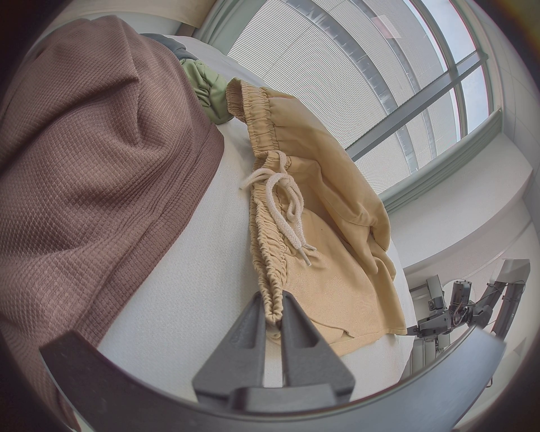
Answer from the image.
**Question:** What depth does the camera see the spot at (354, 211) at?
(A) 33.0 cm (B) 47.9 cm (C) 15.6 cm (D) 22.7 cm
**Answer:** (C)

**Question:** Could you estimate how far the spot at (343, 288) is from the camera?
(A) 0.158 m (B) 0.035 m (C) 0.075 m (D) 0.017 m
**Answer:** (A)

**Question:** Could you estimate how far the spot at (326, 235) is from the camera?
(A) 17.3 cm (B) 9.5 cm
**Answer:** (A)

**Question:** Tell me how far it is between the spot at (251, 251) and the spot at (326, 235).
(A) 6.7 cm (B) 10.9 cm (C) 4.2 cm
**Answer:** (B)

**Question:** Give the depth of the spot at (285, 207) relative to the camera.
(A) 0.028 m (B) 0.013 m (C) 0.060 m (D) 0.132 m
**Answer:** (D)

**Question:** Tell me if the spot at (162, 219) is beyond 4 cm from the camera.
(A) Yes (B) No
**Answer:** (A)

